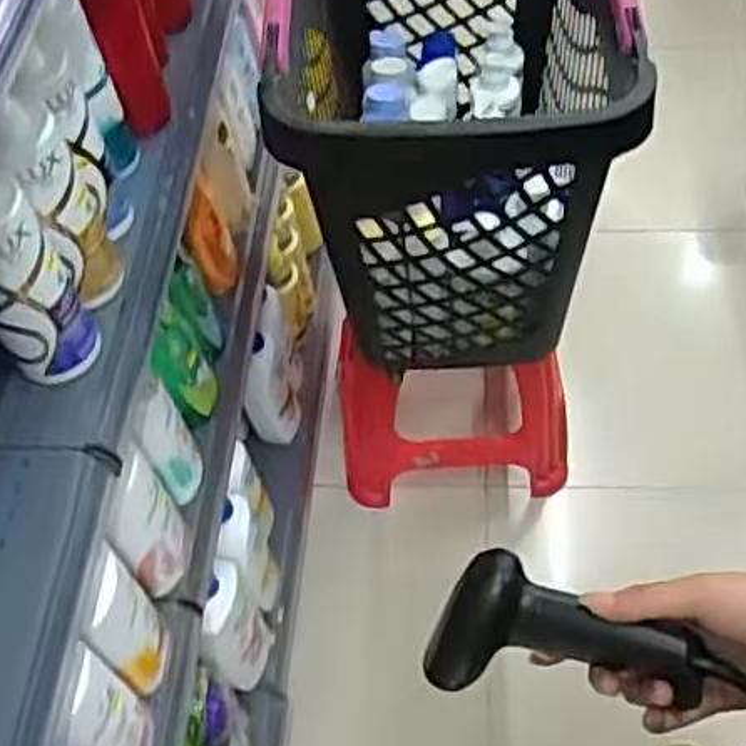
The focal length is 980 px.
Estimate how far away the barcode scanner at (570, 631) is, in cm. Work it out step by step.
Edge pixels: (423, 656), (706, 674)
True size ≈ 16.4 cm
Apparent size = √((706 - 423)² + (674 - 656)²) = 284 px
Distance from the camera = focal length · true size / apparent size = 980 · 16.4 / 284 = 56.6 cm
